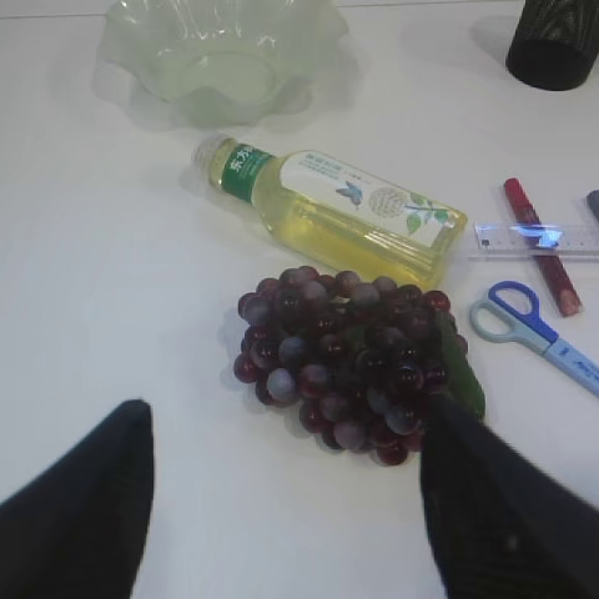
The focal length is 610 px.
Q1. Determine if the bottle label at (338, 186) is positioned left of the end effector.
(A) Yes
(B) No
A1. (B) No

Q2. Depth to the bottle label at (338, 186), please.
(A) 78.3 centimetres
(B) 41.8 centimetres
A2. (B) 41.8 centimetres

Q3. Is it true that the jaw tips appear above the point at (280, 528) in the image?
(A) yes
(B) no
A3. (A) yes

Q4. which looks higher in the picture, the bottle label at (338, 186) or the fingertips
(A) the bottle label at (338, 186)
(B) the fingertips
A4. (A) the bottle label at (338, 186)

